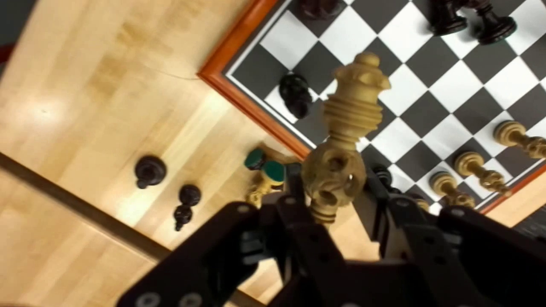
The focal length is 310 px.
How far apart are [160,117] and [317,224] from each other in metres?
0.28

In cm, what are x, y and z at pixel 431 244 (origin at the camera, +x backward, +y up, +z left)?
(-9.4, -2.7, -4.8)

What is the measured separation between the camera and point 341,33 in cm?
29.1

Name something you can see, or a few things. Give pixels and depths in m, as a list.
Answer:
- white king (352, 117): 0.132 m

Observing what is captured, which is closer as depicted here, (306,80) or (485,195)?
(306,80)

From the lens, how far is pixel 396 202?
0.414ft

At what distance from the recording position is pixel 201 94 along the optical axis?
12.95 inches

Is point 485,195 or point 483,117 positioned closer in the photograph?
point 483,117

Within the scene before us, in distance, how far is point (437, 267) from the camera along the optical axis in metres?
0.08

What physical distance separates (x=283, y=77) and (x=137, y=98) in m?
0.16

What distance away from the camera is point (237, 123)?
343mm

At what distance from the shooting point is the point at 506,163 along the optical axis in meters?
0.36

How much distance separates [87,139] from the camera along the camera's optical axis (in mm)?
354

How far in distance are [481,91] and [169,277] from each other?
0.35 metres

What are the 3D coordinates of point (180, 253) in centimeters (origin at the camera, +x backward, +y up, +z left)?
(-9.4, -3.0, 2.8)

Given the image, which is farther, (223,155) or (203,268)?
(223,155)

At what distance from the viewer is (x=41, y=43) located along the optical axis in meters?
0.31

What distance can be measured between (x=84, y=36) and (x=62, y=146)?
131 mm
